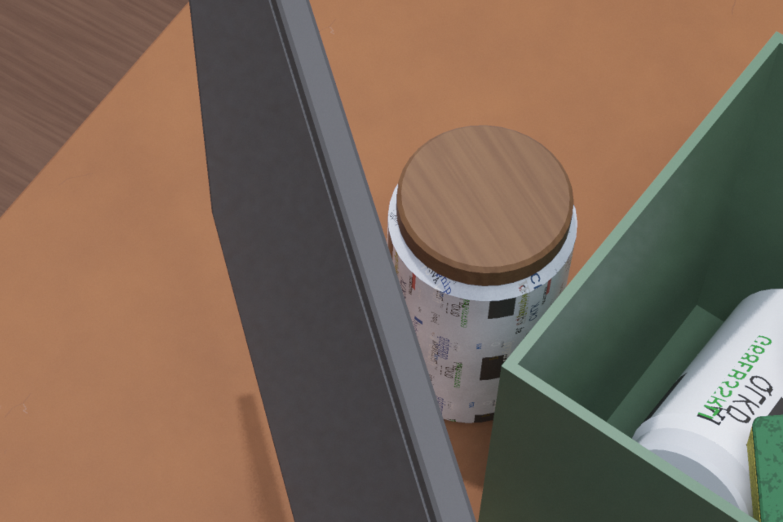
Q1. Okay, pixel (435, 297) versus pixel (185, 72): which one's closer to the camera? Tell me briefly.
A1. Of pixel (435, 297) and pixel (185, 72), the lower depth value goes to pixel (435, 297).

Q2. the depth at the jar at (479, 254)? [cm] Roughly is fine. Tell me briefly.
A2. The jar at (479, 254) sits 82 centimetres from the camera.

Q3. Compute the depth of pixel (314, 24) in camera coordinates. [cm] Roughly is fine. Tell me briefly.
A3. Measured from the camera, pixel (314, 24) is 47 centimetres away.

Q4. If I'm looking through this camera, how far away is pixel (672, 258)? [cm] Roughly is fine. Tell me briefly.
A4. The range from the camera to pixel (672, 258) is 85 centimetres.

